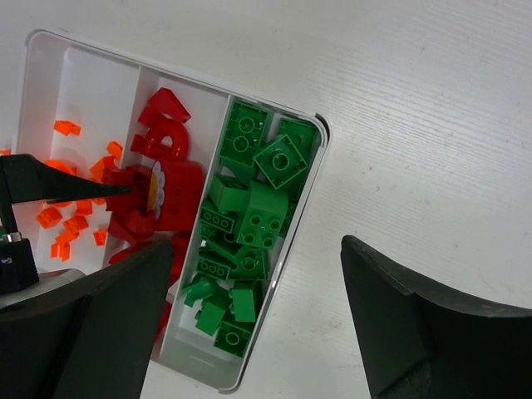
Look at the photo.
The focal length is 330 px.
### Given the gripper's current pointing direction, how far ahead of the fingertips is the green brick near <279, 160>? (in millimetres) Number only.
113

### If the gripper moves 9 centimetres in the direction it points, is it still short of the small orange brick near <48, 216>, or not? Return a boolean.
true

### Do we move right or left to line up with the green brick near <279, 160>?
right

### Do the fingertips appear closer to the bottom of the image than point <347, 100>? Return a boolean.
true

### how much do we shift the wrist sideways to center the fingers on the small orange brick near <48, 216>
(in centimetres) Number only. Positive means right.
-22.2

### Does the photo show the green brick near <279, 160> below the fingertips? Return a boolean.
false

